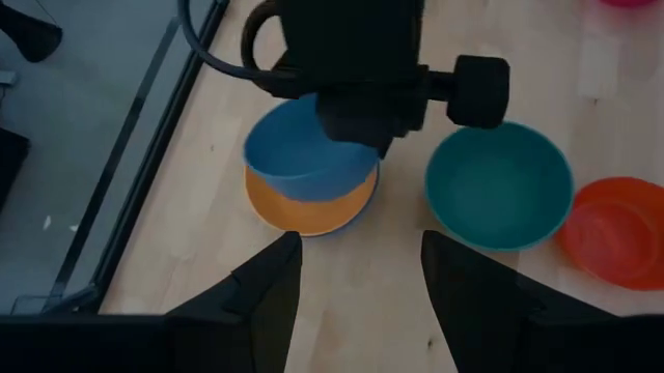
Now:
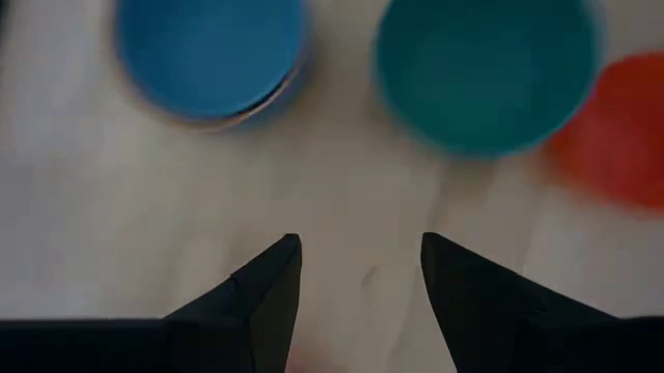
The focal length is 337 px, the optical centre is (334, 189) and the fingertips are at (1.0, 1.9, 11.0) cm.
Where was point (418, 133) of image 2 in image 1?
[458, 238]
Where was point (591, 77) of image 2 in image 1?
[570, 199]
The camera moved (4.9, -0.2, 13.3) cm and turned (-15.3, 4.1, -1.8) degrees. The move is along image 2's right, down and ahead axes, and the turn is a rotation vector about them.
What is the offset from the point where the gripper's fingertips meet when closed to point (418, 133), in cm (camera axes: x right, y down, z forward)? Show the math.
Match in image 1: (458, 238)
Lens distortion: small
Without the rotation = (458, 238) rotated by (15.3, -4.1, 1.8) degrees = (431, 151)
Parallax in y = 151 − 133 = 18 px
Pixels from centre = 151 − 189 = -38 px
Depth = (focal length × move down − pixels from centre × move ahead) ÷ parallax = (337 × (-0.2) − (-38) × 13.3) ÷ 18 = (-67.4 − (-505.4)) ÷ 18 = 438 ÷ 18 = 24.3 cm
Right of the camera = (x − centre x) × depth ÷ focal length = (418 − 334) × 24.3 ÷ 337 = 6.1 cm
Down from the camera = (y − centre y) × depth ÷ focal length = (133 − 189) × 24.3 ÷ 337 = -4.0 cm
Offset = (right, down, depth) − fingertips = (6.1, -4.0, 24.3) − (1.0, 1.9, 11.0) = (5.1, -5.9, 13.3) cm
If I closed now, would that point be between the fingertips? no
